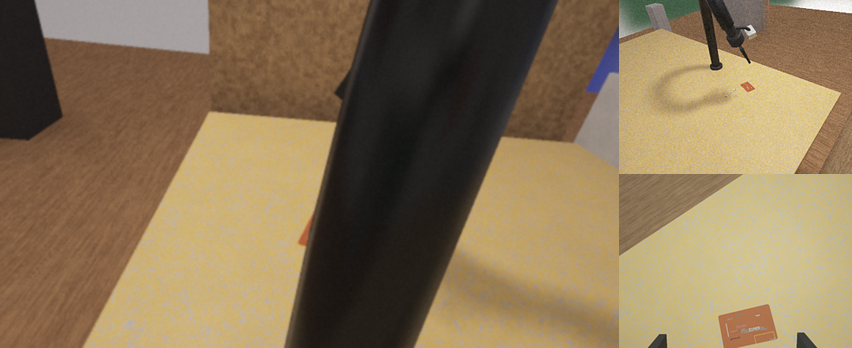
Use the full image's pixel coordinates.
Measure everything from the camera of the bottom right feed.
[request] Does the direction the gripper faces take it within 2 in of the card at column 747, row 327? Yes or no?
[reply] no
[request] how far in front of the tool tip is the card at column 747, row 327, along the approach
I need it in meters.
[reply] 0.18 m
